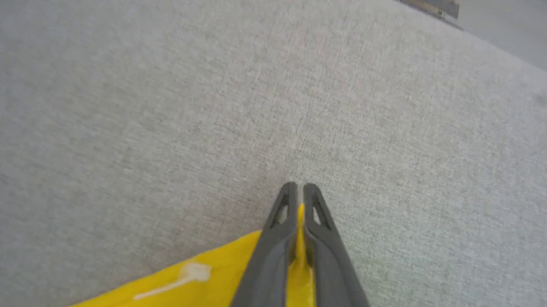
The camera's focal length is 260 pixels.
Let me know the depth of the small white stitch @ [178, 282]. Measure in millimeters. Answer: 100 mm
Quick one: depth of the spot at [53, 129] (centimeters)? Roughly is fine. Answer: 12 cm
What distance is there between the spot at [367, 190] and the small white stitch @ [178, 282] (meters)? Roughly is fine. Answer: 0.09 m
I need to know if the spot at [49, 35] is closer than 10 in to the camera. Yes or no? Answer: yes
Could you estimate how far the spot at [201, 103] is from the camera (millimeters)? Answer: 126 mm
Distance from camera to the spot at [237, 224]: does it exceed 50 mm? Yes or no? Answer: yes
